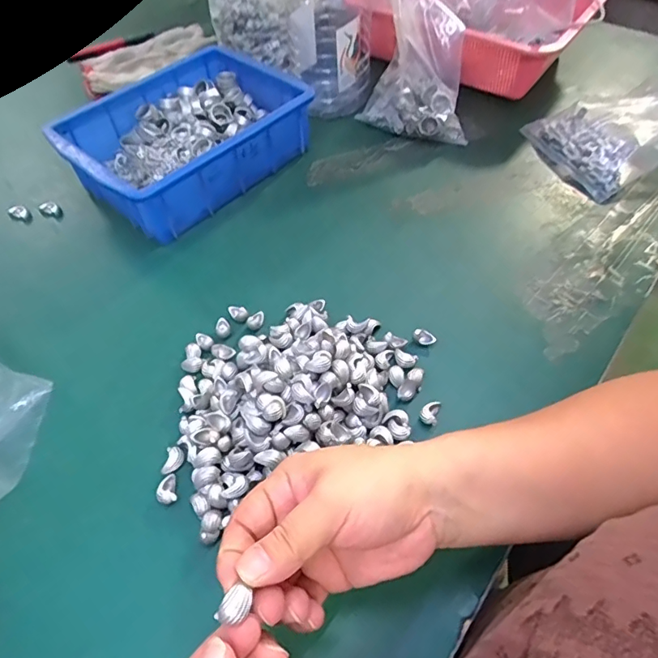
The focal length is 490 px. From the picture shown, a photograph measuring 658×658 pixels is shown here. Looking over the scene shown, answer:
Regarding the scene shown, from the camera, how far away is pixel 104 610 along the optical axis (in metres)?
0.304

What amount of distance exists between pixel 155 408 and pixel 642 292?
17.16 inches

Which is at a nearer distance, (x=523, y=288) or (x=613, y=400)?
(x=613, y=400)

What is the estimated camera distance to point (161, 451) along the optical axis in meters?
0.365

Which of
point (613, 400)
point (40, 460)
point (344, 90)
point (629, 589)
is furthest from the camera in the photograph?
point (344, 90)

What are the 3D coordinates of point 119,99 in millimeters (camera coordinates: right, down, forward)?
(-231, -254, 538)

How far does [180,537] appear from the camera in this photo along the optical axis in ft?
1.066

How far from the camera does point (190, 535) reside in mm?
325

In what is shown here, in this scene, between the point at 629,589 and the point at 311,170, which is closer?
the point at 629,589

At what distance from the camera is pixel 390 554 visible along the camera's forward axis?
9.56 inches

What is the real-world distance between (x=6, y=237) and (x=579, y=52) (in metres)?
0.738

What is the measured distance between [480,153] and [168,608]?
532mm

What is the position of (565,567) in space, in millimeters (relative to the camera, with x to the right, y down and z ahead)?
(112, 113, 230)

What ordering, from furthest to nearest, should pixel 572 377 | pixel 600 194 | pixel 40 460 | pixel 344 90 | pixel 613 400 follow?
pixel 344 90
pixel 600 194
pixel 572 377
pixel 40 460
pixel 613 400

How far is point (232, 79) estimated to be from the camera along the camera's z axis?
1.914ft

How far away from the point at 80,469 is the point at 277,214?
31.1 cm

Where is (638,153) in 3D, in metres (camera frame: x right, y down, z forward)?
(0.329, -0.186, 0.516)

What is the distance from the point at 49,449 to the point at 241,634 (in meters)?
0.233

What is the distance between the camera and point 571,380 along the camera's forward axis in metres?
0.396

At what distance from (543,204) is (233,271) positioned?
0.330 m

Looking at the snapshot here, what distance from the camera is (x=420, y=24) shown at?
54.6cm

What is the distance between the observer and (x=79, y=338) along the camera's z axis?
42.7 centimetres
